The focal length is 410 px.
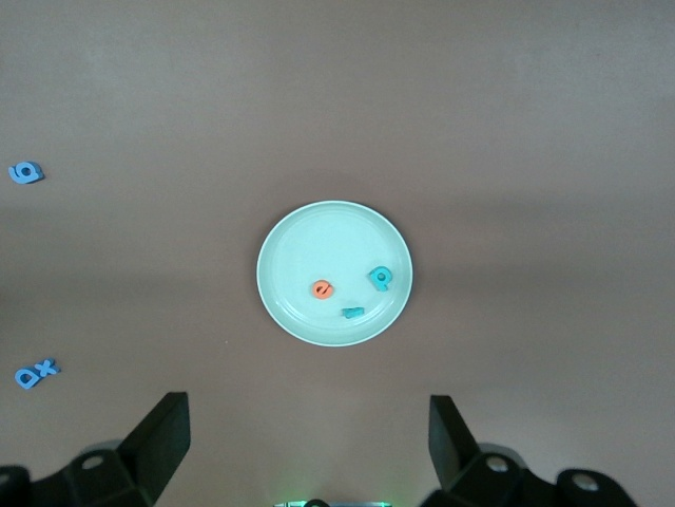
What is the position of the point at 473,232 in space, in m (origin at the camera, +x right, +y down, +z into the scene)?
(0.172, -0.029, 0.529)

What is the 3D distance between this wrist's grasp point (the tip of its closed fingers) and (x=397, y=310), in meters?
0.384

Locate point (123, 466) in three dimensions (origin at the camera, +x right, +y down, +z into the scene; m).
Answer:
(-0.059, 0.057, 0.110)

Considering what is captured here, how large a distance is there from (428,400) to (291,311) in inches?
9.82

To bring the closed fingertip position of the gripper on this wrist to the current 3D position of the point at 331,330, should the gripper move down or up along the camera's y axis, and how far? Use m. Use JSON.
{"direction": "down", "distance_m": 0.043}

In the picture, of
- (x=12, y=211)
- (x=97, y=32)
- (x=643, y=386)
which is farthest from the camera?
(x=643, y=386)

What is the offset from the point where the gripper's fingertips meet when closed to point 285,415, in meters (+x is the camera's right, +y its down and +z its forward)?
(-0.072, 0.183, 0.452)

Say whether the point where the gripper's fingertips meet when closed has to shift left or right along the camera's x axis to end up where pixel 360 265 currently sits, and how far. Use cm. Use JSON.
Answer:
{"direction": "right", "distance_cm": 3.7}

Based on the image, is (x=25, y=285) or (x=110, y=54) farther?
(x=25, y=285)

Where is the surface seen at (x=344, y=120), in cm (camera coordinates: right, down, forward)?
(0.5, -16.0, 48.7)

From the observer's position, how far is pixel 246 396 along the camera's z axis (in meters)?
0.605

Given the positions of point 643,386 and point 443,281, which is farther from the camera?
point 643,386

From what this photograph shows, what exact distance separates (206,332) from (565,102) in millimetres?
548

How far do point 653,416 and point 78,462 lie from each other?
0.770 meters

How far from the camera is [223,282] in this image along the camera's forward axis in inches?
21.64

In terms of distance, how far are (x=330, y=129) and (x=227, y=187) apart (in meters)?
0.147

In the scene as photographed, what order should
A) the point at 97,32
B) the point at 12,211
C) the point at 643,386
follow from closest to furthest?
the point at 97,32 < the point at 12,211 < the point at 643,386

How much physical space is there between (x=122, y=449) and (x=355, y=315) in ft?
1.470

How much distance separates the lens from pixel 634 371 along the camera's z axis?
59.1 cm

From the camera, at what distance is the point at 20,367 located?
23.18 inches

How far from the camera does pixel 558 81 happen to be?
47.4cm

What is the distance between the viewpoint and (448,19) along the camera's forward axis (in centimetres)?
45.4

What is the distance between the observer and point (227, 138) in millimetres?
493

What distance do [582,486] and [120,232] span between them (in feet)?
1.833

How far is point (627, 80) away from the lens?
1.555 feet

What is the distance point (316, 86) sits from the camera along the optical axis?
1.558 feet

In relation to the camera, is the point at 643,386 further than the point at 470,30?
Yes
